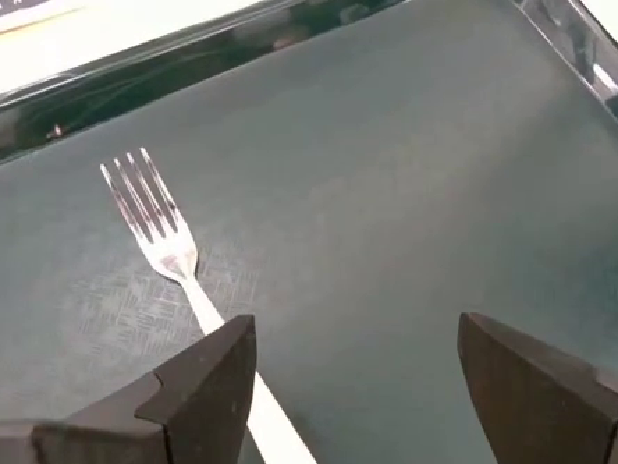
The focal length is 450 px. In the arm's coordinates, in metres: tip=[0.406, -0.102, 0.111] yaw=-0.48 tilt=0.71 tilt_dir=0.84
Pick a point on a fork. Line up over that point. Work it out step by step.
Fork: pixel (164, 238)
Where the gripper would land: (288, 372)
Error right in the picture ≈ -0.064 m
Error up in the picture ≈ 0.064 m
Picture right, in the arm's axes = (cos(yaw), sin(yaw)) = (cos(-0.48), sin(-0.48)) = (0.887, -0.462)
Picture up, in the arm's axes = (-sin(yaw), cos(yaw)) = (0.462, 0.887)
Move = error right × picture right + error up × picture up = -0.064 × (0.887, -0.462) + 0.064 × (0.462, 0.887) = (-0.027, 0.086) m
Target = tip + move = (0.406, -0.102) + (-0.027, 0.086) = (0.379, -0.016) m
Length of the move = √((-0.027)² + 0.086²) = 0.090 m
Lined up before moving (within 0.02 m)? 0.090 ≥ 0.02, so no
